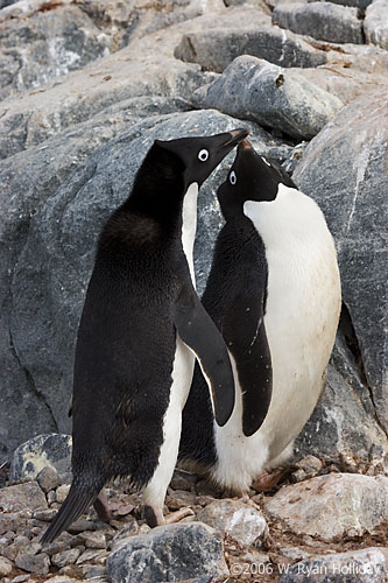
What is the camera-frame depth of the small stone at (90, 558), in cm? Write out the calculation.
Edge pixels: (78, 558), (107, 556)
True size parallel to the image plane ≈ 10.4 cm
Size in pixels = √((107 − 78)² + (558 − 556)²) = 29 px
Focal length ≈ 1700 px
Depth = focal length × true size ÷ size in pixels = 1700 × 10.4 ÷ 29 = 609.7 cm
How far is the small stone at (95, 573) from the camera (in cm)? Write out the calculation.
Edge pixels: (83, 572), (105, 572)
True size parallel to the image plane ≈ 7.7 cm
Size in pixels = 105 − 83 = 22 px
Depth = focal length × true size ÷ size in pixels = 1700 × 7.7 ÷ 22 = 595.0 cm
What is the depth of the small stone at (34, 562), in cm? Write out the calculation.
Edge pixels: (14, 563), (49, 564)
True size parallel to the image plane ≈ 12.5 cm
Size in pixels = √((49 − 14)² + (564 − 563)²) = 35 px
Depth = focal length × true size ÷ size in pixels = 1700 × 12.5 ÷ 35 = 607.1 cm
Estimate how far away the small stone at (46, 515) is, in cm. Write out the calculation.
Edge pixels: (34, 512), (55, 517)
True size parallel to the image plane ≈ 8.8 cm
Size in pixels = √((55 − 34)² + (517 − 512)²) = 22 px
Depth = focal length × true size ÷ size in pixels = 1700 × 8.8 ÷ 22 = 680.0 cm
